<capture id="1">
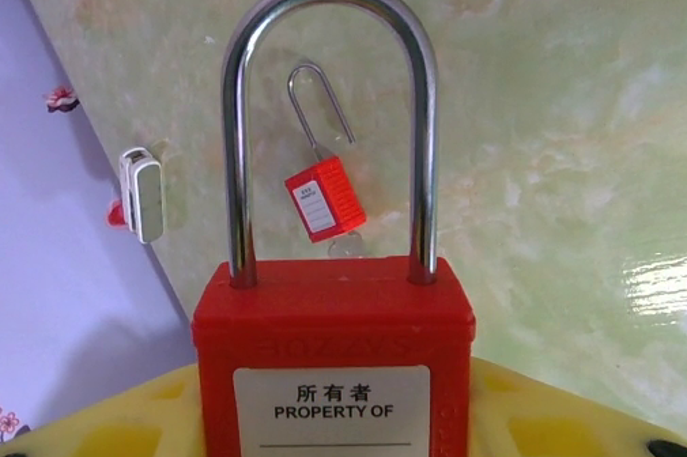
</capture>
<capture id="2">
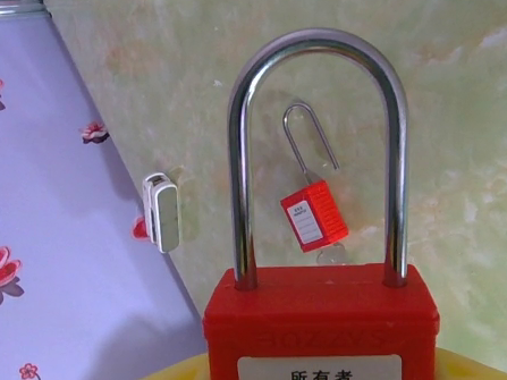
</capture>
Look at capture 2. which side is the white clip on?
left
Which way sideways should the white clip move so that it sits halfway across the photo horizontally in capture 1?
right
